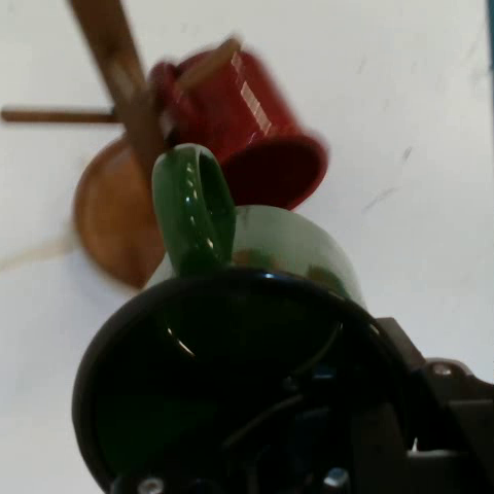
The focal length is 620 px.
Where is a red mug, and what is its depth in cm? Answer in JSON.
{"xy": [236, 113], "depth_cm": 37.9}
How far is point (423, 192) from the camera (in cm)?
48.8
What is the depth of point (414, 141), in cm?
50.7
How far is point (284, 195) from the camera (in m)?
0.442
